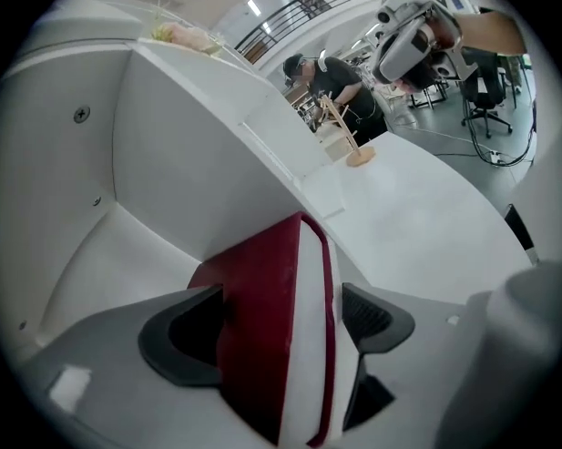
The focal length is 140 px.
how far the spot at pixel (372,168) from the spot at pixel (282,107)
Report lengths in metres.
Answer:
Measured in 3D, the distance from the spot at pixel (372,168) to the spot at pixel (282,107) is 0.504 m.
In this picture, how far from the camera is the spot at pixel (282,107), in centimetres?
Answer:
Relative to the camera, the spot at pixel (282,107) sits at a depth of 55.0 cm.
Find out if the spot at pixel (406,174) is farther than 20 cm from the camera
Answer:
yes
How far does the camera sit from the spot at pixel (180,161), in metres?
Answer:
Measured from the camera, the spot at pixel (180,161) is 0.081 m away.
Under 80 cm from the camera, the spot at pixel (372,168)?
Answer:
yes
